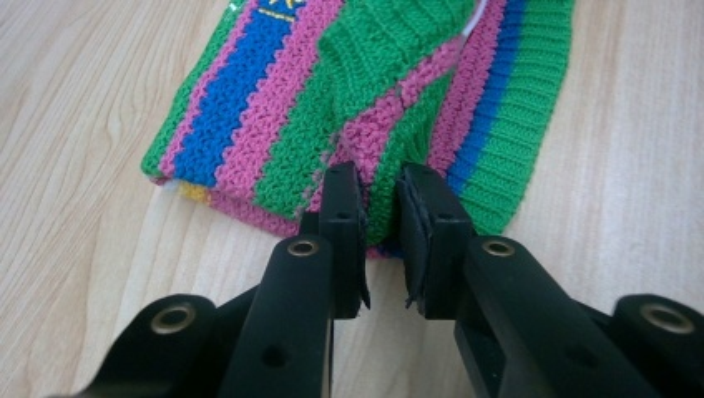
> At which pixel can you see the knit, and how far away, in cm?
(x=382, y=178), 10 cm
